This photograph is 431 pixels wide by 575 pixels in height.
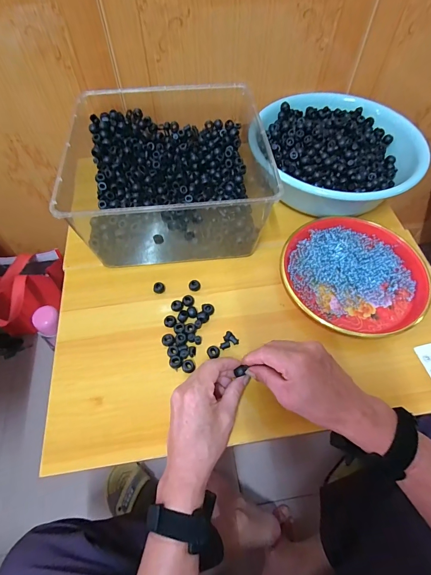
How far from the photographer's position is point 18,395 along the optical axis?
891 mm

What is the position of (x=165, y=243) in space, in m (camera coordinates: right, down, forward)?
(-0.083, -0.073, 0.527)

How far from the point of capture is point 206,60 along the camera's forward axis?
1.764 feet

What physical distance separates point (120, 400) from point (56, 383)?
8.6cm

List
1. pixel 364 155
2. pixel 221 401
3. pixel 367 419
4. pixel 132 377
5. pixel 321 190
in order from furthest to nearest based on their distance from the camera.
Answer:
pixel 364 155
pixel 321 190
pixel 132 377
pixel 221 401
pixel 367 419

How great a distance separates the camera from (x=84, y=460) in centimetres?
38.3

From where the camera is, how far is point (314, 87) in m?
0.599

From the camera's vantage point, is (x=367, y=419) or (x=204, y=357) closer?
(x=367, y=419)

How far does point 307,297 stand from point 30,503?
2.608 feet

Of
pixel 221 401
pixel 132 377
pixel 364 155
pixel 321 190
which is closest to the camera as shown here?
pixel 221 401

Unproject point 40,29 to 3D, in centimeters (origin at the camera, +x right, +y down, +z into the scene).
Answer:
(-25.1, -37.0, 45.9)

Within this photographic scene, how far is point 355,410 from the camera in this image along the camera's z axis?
1.053ft

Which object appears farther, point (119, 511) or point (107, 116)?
point (119, 511)

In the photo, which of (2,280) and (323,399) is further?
(2,280)

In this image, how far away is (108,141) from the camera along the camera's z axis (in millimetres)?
537

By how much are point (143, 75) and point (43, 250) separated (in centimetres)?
50.9

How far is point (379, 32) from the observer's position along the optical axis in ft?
1.750

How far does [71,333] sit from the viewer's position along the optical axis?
18.01 inches

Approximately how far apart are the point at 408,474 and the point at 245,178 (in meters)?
0.490

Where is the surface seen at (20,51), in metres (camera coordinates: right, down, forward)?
(-0.290, -0.352, 0.475)

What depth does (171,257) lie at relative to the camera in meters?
0.531

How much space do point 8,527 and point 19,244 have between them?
0.650 m

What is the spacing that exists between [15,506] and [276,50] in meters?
1.083
